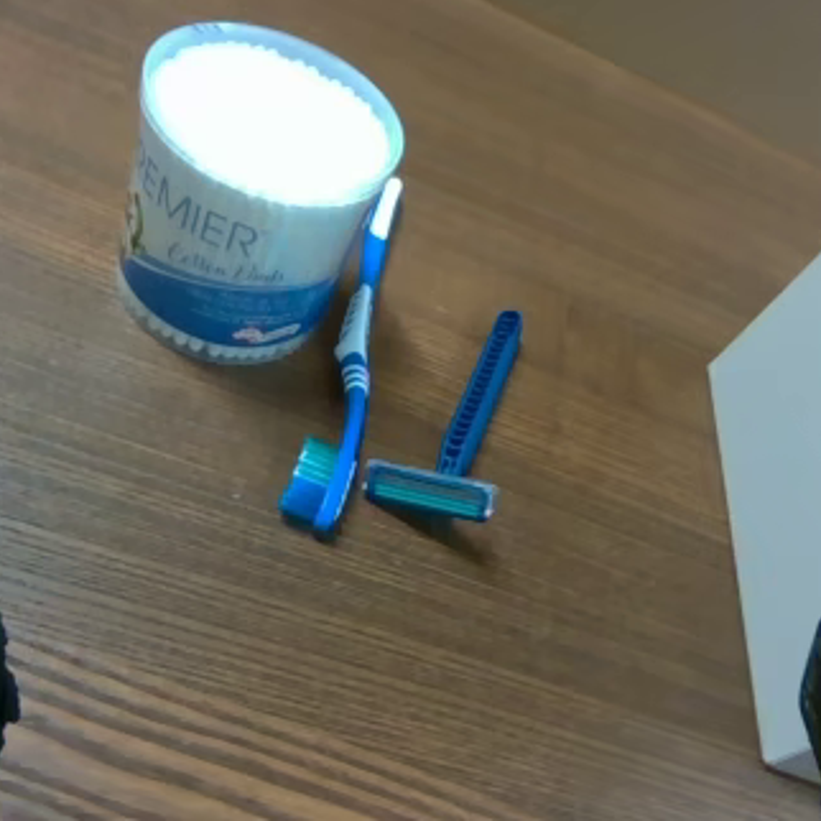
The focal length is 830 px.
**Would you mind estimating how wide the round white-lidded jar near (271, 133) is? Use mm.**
approx. 71 millimeters

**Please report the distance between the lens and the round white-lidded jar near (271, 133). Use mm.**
approx. 247 millimeters

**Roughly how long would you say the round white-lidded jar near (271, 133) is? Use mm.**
approx. 109 millimeters

